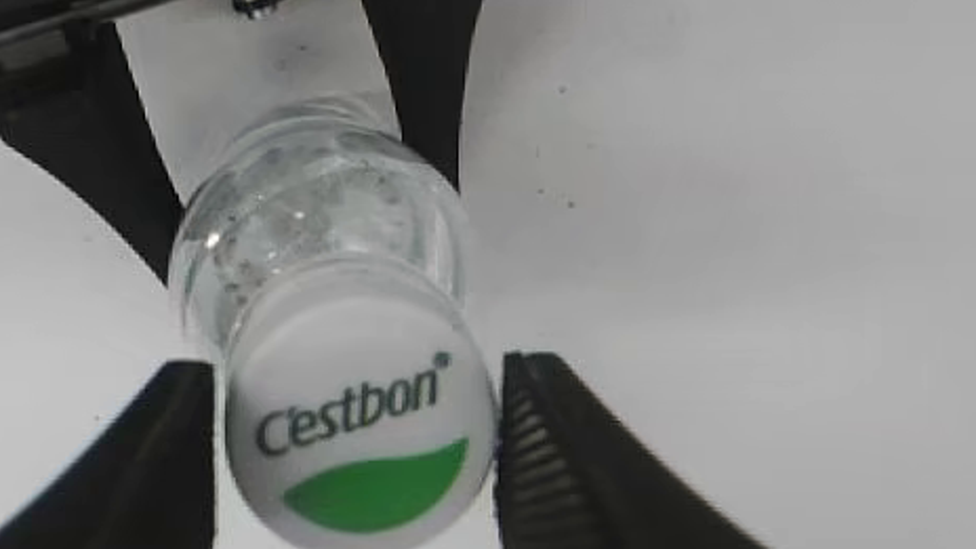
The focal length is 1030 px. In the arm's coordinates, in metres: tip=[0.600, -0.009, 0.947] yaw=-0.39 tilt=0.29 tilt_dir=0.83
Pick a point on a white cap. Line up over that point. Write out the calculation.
White cap: at (358, 444)
Going straight down, the gripper lands at: (363, 436)
Offset right in the image ≈ -0.001 m
Offset up in the image ≈ 0.001 m
Image right, in the arm's axes = (cos(yaw), sin(yaw)) = (cos(-0.39), sin(-0.39)) = (0.925, -0.380)
Image up, in the arm's axes = (-sin(yaw), cos(yaw)) = (0.380, 0.925)
Move = offset right · image right + offset up · image up = -0.001 · (0.925, -0.380) + 0.001 · (0.380, 0.925) = (-0.001, 0.001) m
Target = tip + move = (0.600, -0.009) + (-0.001, 0.001) = (0.599, -0.008) m
Length of the move = √((-0.001)² + 0.001²) = 0.001 m
Lined up before moving (within 0.02 m)? 0.001 < 0.02, so yes
